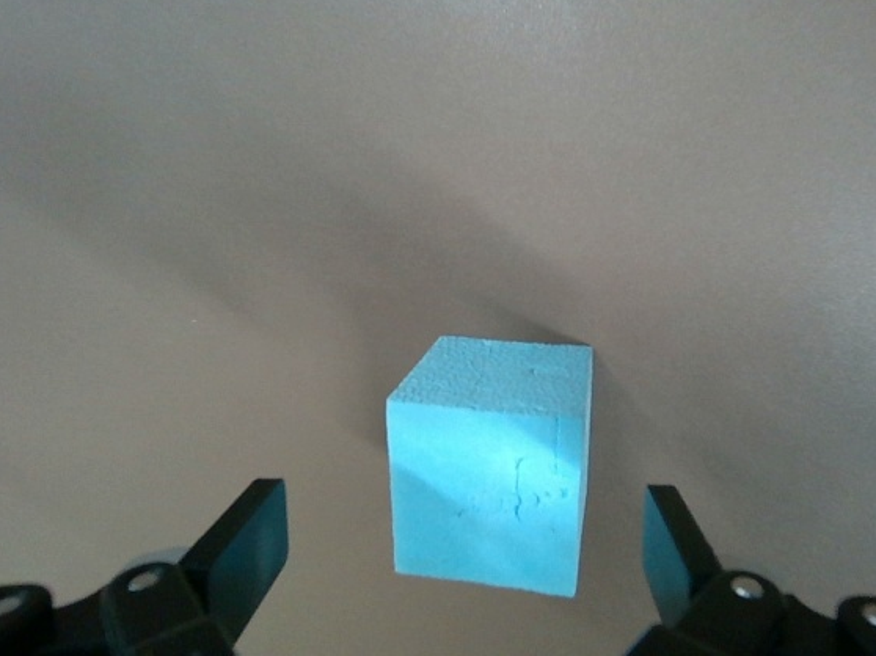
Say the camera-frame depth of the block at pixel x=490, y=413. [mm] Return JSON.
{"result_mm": 176}

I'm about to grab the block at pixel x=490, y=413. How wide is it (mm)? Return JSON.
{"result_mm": 59}

